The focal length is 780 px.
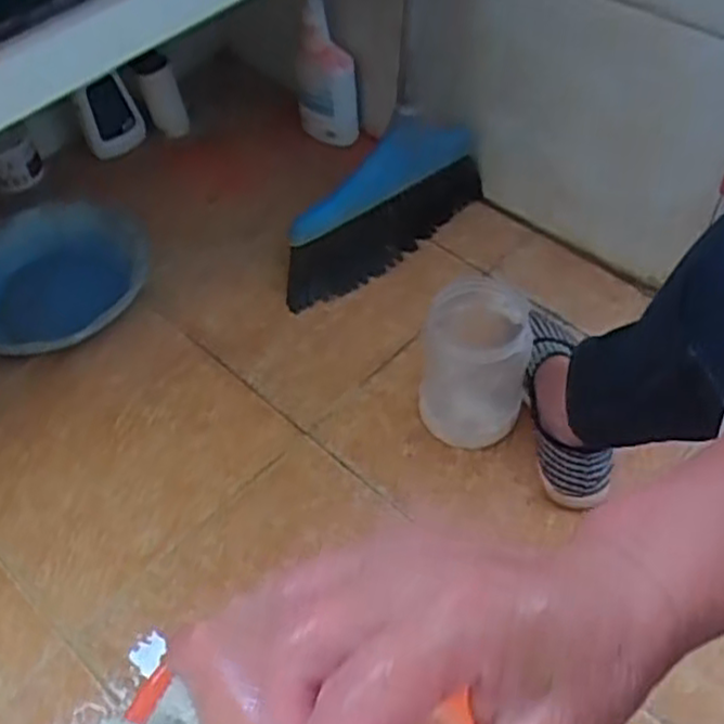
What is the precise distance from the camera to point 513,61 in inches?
24.29

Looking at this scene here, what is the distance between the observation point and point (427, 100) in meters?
0.82

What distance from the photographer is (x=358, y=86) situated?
944 millimetres

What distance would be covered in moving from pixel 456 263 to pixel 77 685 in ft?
2.01

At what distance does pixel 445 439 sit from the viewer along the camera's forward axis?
806mm

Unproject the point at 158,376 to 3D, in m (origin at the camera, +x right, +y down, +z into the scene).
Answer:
(-0.224, 0.016, 0.860)

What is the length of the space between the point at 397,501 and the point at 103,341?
1.279 ft

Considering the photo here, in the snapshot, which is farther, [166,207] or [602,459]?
[166,207]

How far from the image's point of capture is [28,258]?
94.9 centimetres

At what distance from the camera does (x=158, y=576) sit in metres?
0.72

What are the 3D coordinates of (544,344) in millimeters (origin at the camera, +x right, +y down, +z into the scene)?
(183, -18, 793)

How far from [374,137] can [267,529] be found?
1.754ft

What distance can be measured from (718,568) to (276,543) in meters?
0.55

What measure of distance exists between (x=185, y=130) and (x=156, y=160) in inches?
2.27

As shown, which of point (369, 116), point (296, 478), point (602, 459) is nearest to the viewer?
point (602, 459)

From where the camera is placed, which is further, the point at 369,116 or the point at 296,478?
the point at 369,116

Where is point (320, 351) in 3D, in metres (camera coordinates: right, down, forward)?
(-0.046, -0.011, 0.870)

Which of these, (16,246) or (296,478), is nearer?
(296,478)

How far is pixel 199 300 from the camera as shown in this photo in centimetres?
91.1

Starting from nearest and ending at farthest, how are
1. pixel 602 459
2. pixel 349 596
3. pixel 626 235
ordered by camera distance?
pixel 349 596 → pixel 602 459 → pixel 626 235

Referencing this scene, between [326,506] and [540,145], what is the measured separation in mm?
431

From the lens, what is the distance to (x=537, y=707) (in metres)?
0.20

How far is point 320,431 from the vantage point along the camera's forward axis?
821mm
